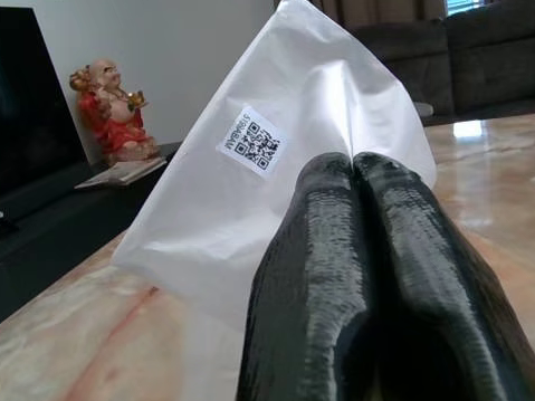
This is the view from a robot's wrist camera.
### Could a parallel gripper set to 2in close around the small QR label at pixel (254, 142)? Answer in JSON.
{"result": true}

